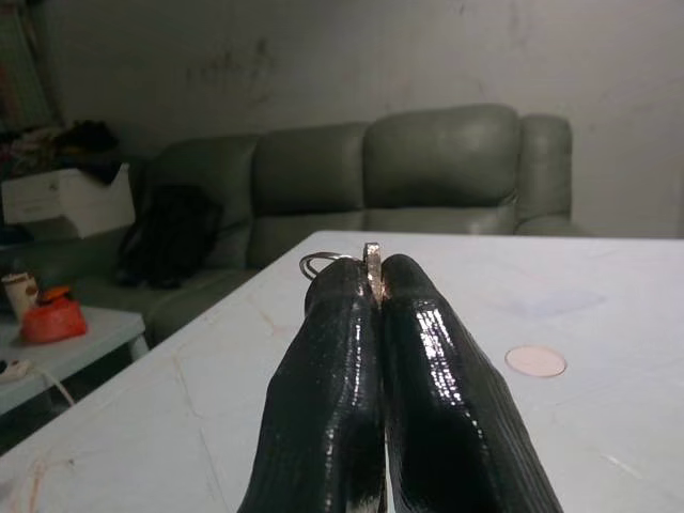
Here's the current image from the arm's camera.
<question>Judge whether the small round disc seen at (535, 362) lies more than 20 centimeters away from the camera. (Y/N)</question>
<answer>Y.</answer>
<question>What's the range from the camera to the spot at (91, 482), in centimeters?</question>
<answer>29.5 centimeters.</answer>
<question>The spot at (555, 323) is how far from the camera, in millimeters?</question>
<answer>443 millimeters.</answer>
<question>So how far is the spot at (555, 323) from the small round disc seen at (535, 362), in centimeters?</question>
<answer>8.3 centimeters.</answer>
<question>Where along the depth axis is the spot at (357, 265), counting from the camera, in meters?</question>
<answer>0.092 meters.</answer>
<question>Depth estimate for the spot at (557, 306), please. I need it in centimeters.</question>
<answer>47.9 centimeters.</answer>
